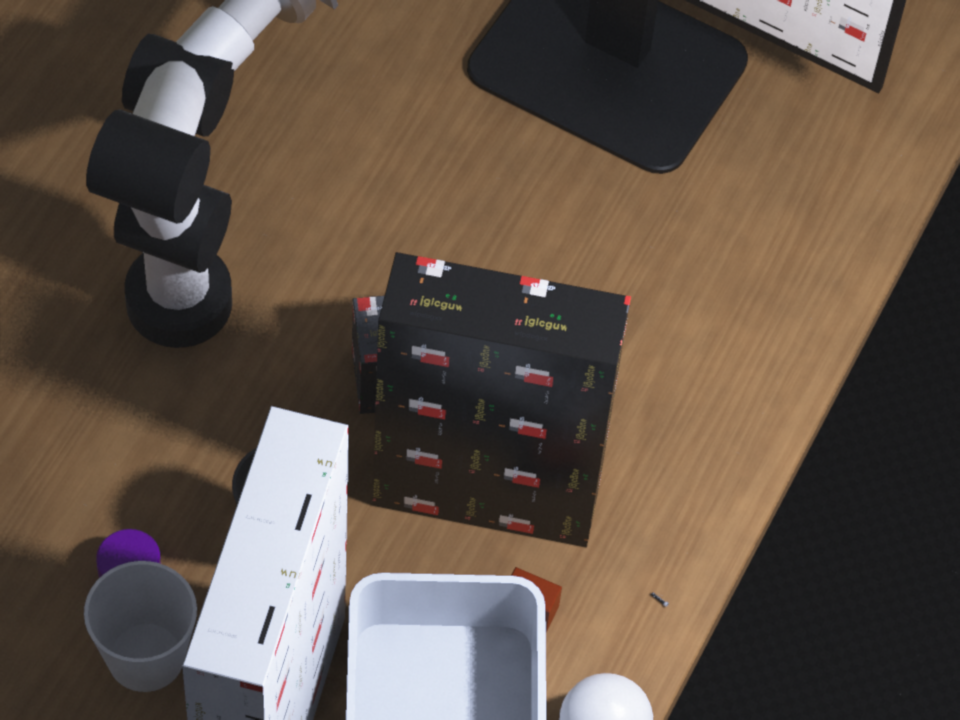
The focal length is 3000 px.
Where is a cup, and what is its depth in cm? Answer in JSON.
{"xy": [141, 623], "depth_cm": 242.6}
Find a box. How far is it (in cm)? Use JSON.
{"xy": [276, 581], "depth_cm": 210.3}
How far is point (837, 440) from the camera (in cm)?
361.0
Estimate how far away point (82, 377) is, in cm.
254.7
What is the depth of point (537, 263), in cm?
262.7
